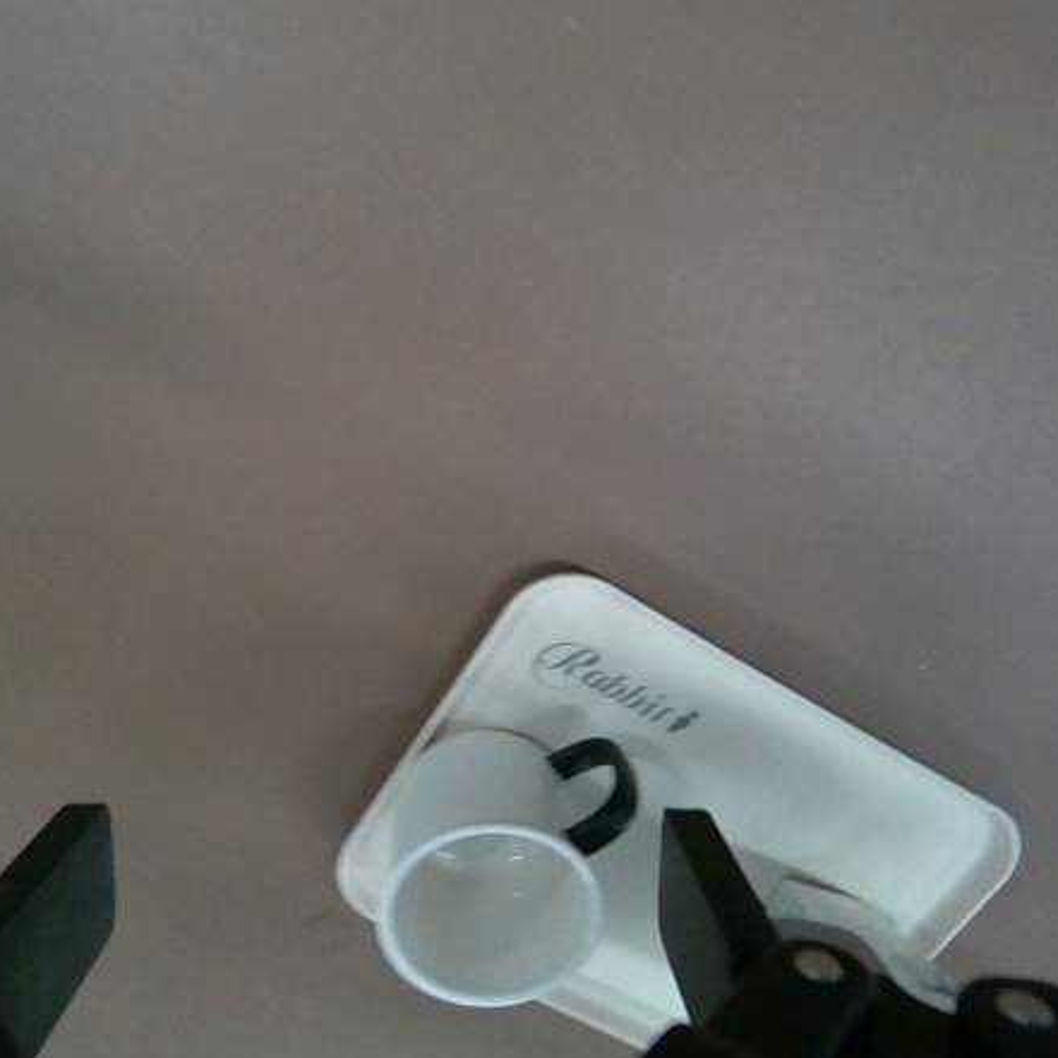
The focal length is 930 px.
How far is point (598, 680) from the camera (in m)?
0.454
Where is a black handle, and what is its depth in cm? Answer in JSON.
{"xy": [588, 754], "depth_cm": 43.9}
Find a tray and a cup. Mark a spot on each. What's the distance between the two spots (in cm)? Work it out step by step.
Tray: at (812, 797), depth ≈ 47.6 cm
Cup: at (493, 893), depth ≈ 46.2 cm
Difference across the image ≈ 17.0 cm
Depth difference = 47.6 − 46.2 = 1.4 cm
Straight-line distance = √(difference across the image² + depth difference²) = √(17.0² + 1.4²) = 17.1 cm
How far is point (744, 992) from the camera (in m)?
0.103
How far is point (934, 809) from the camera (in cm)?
48.0
